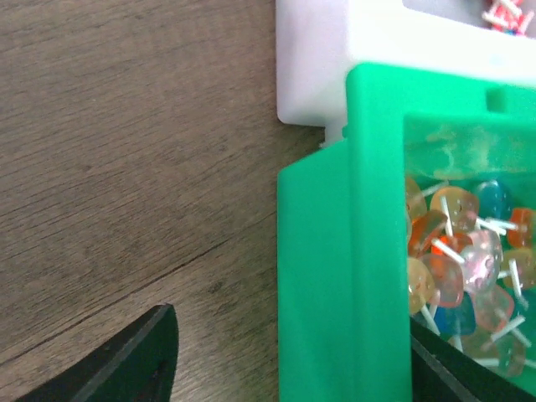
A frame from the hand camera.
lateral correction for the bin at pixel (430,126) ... right
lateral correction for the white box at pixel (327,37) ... right
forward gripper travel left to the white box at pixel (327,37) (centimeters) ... 3.8
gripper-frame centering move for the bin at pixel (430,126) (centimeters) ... 3.9 right / 5.5 up
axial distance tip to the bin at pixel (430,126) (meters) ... 0.010
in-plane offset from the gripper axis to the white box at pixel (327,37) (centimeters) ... 1.6 right / 7.6 up
